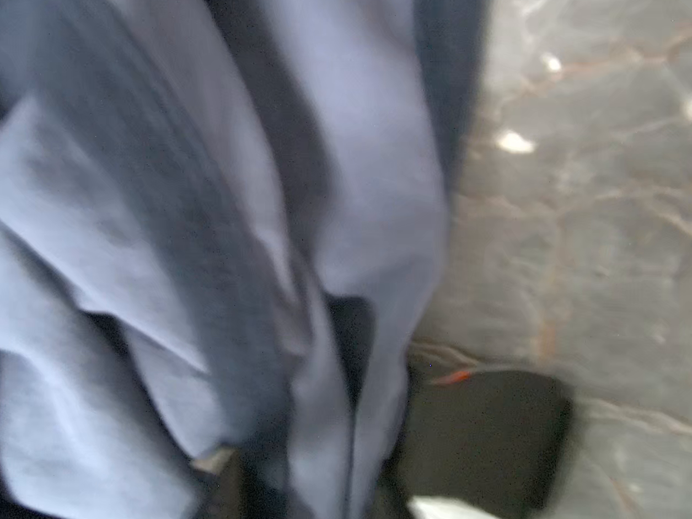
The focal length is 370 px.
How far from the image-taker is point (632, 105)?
0.240 feet

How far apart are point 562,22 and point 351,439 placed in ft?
0.280

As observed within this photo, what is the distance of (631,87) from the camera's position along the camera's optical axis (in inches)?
2.85

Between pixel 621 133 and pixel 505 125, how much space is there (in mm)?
20

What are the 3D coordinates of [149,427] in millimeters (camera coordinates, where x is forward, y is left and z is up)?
(84, 47, -38)

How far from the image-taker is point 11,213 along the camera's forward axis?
6.4cm

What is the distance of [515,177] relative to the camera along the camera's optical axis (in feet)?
0.264

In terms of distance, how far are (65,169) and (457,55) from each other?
77 millimetres

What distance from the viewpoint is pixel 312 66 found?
7.2 cm

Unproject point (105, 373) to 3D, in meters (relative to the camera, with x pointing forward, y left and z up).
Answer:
(0.079, 0.055, -0.024)

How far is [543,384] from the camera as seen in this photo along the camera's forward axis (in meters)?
0.089

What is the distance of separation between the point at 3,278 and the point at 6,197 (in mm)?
18

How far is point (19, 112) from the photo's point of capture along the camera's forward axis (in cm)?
6.2

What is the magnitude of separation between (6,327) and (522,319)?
112 millimetres

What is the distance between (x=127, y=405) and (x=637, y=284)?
112 mm

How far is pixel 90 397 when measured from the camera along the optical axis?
0.255ft

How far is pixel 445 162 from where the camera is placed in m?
0.079

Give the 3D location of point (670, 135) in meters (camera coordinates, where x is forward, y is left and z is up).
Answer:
(0.073, -0.057, 0.021)
